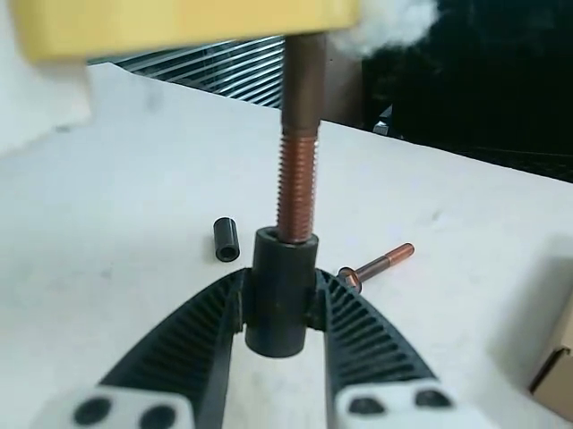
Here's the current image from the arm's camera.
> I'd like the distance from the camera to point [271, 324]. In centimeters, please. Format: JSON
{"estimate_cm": 12.6}
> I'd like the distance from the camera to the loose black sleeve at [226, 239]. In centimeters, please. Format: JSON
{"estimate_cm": 30.8}
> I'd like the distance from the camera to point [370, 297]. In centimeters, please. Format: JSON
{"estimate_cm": 28.2}
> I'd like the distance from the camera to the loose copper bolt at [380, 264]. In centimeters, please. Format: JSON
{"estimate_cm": 29.2}
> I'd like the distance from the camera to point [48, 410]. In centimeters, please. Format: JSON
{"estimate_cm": 6.9}
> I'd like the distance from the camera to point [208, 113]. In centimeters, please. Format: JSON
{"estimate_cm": 56.7}
